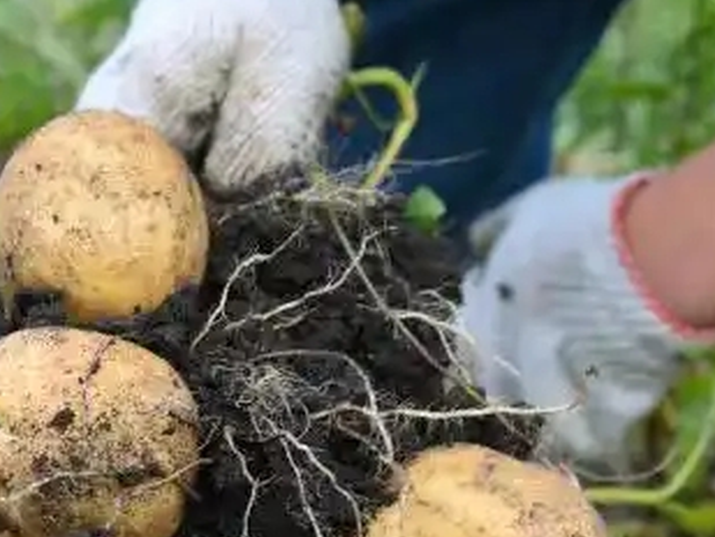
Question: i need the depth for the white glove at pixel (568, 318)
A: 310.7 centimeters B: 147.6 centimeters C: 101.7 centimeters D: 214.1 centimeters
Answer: C

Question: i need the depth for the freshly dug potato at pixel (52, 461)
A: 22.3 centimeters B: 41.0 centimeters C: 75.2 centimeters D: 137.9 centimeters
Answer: C

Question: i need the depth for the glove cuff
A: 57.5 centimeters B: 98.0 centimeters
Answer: B

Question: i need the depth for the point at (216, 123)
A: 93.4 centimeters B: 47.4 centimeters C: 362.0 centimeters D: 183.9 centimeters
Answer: A

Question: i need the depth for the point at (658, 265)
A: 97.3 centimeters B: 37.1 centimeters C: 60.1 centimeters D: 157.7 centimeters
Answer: A

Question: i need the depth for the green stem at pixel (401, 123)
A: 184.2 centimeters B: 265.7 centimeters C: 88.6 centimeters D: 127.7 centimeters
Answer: C

